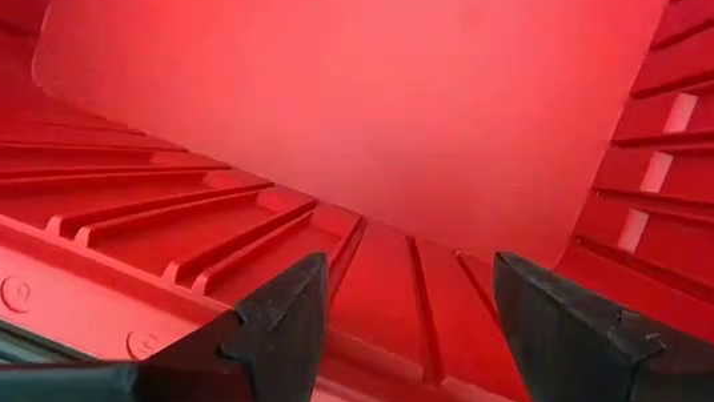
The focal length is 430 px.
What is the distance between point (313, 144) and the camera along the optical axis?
9.68 inches

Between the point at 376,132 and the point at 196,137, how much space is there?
0.105m

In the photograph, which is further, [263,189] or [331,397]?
[263,189]

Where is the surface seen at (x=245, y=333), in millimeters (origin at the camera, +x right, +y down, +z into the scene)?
(-17, 20, 66)

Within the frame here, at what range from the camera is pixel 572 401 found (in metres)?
0.072

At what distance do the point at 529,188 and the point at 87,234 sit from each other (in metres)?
0.207

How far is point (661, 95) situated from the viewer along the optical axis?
0.655 ft

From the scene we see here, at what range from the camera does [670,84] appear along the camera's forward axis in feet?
0.634

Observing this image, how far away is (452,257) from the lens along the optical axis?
8.78 inches

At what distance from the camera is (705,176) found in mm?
157

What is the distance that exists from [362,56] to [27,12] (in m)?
0.192

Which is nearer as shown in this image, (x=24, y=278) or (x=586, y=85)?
(x=24, y=278)

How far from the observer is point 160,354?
61 millimetres

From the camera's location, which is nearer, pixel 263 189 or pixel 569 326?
pixel 569 326

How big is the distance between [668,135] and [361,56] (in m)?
0.153

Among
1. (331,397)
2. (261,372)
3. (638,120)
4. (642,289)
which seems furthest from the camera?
(638,120)

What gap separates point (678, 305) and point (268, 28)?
22.9 centimetres

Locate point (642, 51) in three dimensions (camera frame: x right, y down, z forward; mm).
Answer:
(153, -80, 224)

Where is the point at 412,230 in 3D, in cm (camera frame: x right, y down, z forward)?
(3.2, 1.7, 24.7)

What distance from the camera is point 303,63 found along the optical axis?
0.792 ft

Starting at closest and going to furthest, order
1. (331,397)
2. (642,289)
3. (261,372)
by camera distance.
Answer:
(261,372) → (331,397) → (642,289)

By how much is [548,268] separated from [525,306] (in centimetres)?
16.9

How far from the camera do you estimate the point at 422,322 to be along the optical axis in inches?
5.18
